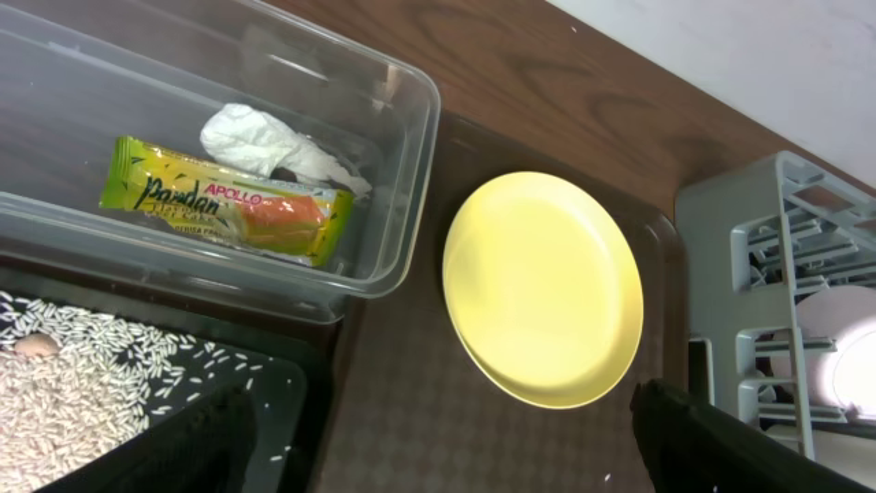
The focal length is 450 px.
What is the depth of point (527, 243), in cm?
37.1
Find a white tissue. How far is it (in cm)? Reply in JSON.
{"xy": [251, 143], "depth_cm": 26.9}
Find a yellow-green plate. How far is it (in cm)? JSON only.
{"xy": [542, 286], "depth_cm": 36.5}
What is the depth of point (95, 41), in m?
0.277
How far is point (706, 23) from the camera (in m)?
0.470
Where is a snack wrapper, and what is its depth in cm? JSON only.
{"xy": [236, 207], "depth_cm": 27.0}
